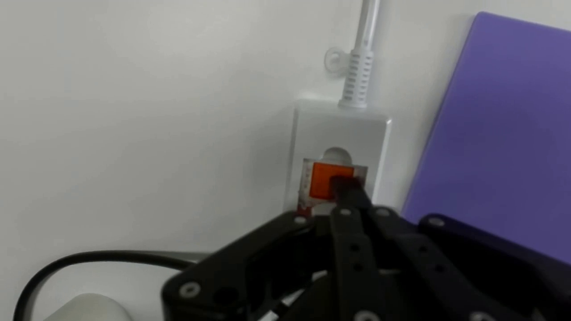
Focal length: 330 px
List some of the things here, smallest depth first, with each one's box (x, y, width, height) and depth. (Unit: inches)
- white power strip: [284, 100, 106, 110], 6.3 in
- white rounded object: [320, 147, 32, 18], 6.4 in
- purple board: [403, 12, 168, 251], 7.6 in

